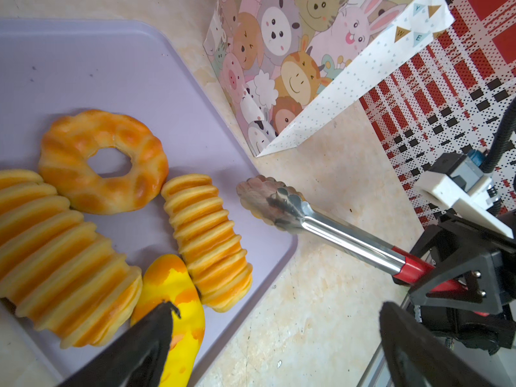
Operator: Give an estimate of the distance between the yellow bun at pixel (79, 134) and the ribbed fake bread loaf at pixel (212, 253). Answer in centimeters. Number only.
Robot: 16.3
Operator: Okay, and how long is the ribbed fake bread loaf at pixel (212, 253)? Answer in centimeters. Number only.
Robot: 14.0
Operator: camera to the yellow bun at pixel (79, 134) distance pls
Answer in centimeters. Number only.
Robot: 20.5
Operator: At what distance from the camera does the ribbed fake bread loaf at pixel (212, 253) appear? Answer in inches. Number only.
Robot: 8.8
